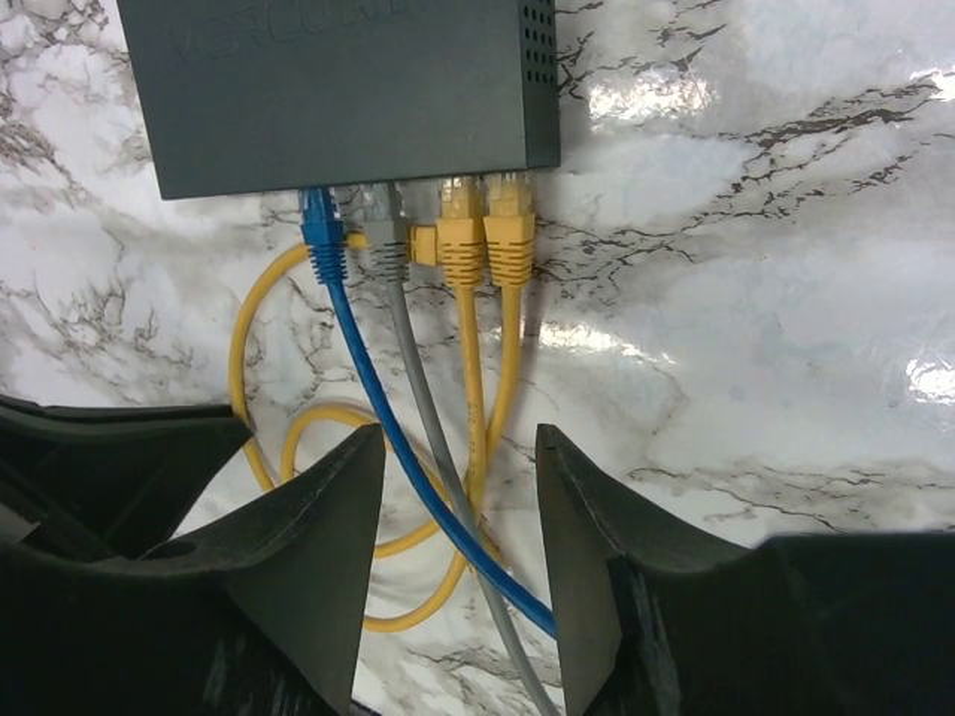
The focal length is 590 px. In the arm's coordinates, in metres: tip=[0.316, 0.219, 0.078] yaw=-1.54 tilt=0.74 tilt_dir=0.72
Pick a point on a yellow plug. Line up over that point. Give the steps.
Yellow plug: at (509, 227)
Going straight down, the gripper lands at: (554, 368)
Error right in the image ≈ -0.007 m
Error up in the image ≈ 0.048 m
Image right, in the arm's axes = (cos(yaw), sin(yaw)) = (cos(-1.54), sin(-1.54)) = (0.031, -1.000)
Image up, in the arm's axes = (-sin(yaw), cos(yaw)) = (1.000, 0.031)
Move = error right · image right + error up · image up = -0.007 · (0.031, -1.000) + 0.048 · (1.000, 0.031) = (0.048, 0.008) m
New position = tip + move = (0.316, 0.219) + (0.048, 0.008) = (0.364, 0.227) m
Length of the move = √(0.048² + 0.008²) = 0.049 m
Already lined up (within 0.02 m)? 0.049 ≥ 0.02, so no
